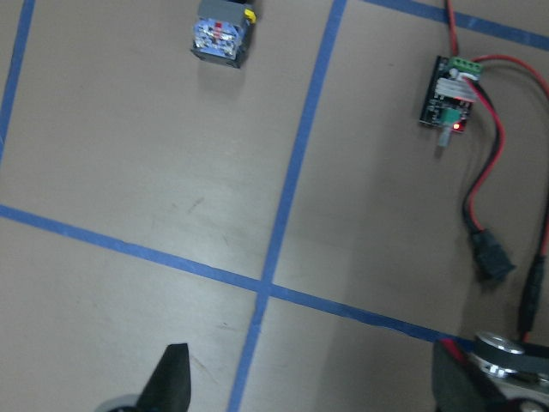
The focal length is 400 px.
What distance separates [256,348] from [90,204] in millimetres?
180

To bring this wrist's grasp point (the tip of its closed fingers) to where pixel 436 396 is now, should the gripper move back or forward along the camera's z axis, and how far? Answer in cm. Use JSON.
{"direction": "back", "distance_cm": 1.8}

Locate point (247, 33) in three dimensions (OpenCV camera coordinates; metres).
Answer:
(-0.022, -0.132, 0.301)

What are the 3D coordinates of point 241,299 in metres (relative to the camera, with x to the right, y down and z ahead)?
(-0.029, 0.075, 0.323)

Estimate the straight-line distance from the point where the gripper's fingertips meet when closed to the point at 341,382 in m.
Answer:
0.188

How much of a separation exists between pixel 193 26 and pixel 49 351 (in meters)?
0.293

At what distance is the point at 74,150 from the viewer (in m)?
0.322

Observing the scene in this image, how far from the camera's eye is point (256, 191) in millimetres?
316

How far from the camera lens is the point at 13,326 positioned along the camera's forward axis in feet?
1.100

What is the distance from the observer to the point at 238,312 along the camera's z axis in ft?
1.062

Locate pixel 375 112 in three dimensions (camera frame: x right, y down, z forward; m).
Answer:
(0.076, -0.073, 0.306)

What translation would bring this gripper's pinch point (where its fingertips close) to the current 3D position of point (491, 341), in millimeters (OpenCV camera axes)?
(122, 26, 89)

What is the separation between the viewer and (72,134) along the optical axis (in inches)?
12.63

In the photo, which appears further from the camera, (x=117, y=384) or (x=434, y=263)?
(x=117, y=384)

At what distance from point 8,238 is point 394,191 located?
0.318 m

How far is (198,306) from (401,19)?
27.5cm

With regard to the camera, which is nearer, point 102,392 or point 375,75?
point 375,75

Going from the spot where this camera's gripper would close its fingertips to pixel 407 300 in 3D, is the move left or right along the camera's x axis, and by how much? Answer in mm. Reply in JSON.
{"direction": "right", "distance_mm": 91}

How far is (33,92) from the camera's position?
1.051 feet

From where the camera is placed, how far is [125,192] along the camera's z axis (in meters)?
0.322

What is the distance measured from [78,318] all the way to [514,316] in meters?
0.352

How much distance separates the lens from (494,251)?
29.6cm

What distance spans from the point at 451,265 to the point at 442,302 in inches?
1.19

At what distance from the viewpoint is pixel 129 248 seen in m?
0.325
